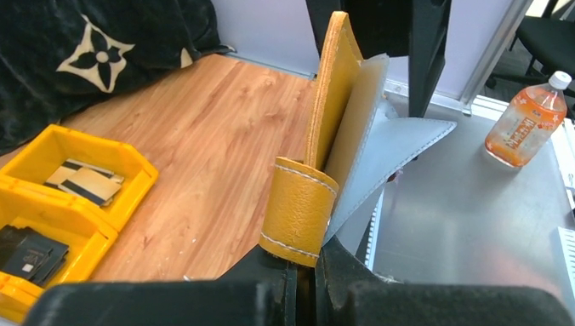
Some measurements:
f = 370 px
**Question:** How far into the scene is the orange bottle seen at x=523, y=120, counting from the camera? Measure in mm. Return JSON.
**Answer:** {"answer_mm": 672}

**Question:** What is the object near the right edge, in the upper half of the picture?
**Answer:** It is a bottle of orange drink with a white cap.

**Question:** How much is the distance from the spot seen at x=361, y=107 to the orange bottle seen at x=523, y=120? Measure in mm. Return JSON.
**Answer:** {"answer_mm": 708}

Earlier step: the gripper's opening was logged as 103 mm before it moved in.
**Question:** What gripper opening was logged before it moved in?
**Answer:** 103 mm

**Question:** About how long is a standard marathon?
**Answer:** About 42 kilometres

**Question:** depth of the spot at x=444, y=164
Measure in mm. Return JSON.
**Answer:** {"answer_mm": 740}

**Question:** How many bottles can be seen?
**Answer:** Just one.

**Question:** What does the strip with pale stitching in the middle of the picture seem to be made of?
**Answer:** It looks like it is made of leather or imitation leather.

